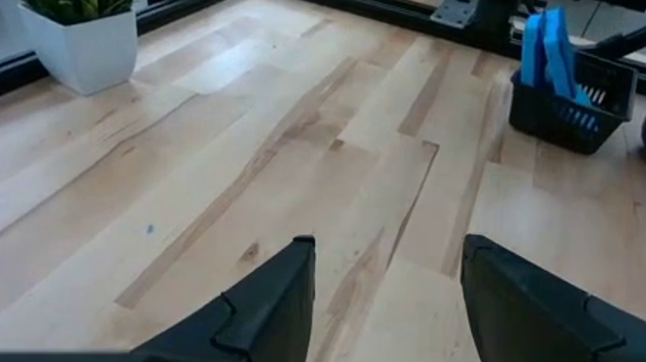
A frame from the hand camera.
1. Quick one: depth of the point at (500, 116)? (Unit: inches) Tell me briefly.
Roughly 19.1 in from the viewpoint.
2. Estimate, in the real 3D scene, the distance from the point at (211, 110) to the point at (400, 170). (Unit: inches) Tell me briefly.
Approximately 7.1 in.
3. Is the point at (126, 315) nearer to the point the photo was taken from than the point at (400, 170)?
Yes.
4. I'd like the distance from the camera to the point at (17, 62). (Unit: inches) Tell me briefly.
It's roughly 16.7 in from the lens.
5. What's the camera's distance to the point at (211, 110)? (Unit: inches) Tell me briefly.
I'd estimate 17.0 in.
6. Between the point at (126, 315) and the point at (17, 62), how far is it? (Unit: inches) Tell me briefly.
It comes to 11.5 in.
7. If you stretched a string from the point at (466, 156) straight to the point at (86, 152), how long would it be? (Unit: inches) Tell me briefly.
Roughly 12.5 in.
8. Could you estimate how far the point at (466, 156) is from the camera? (Unit: inches) Tell me briefly.
About 16.5 in from the camera.
